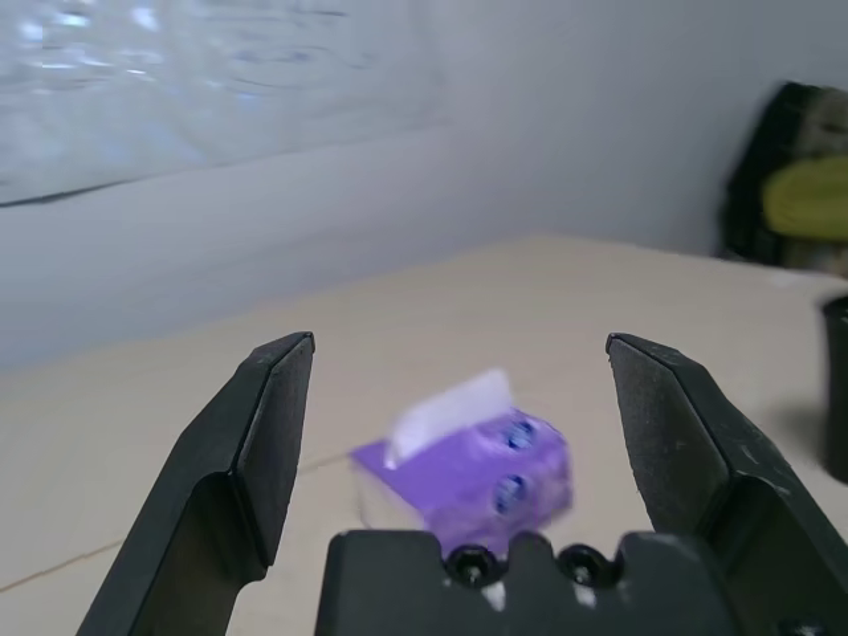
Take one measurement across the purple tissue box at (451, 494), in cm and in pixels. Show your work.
Real size ≈ 14.7 cm
Endpoints: (362, 515), (570, 467)
Size in the image = √((570 - 362)² + (515 - 467)²) = 213 px
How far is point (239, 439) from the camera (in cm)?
8.2
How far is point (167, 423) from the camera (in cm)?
57.0
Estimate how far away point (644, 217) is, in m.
1.886
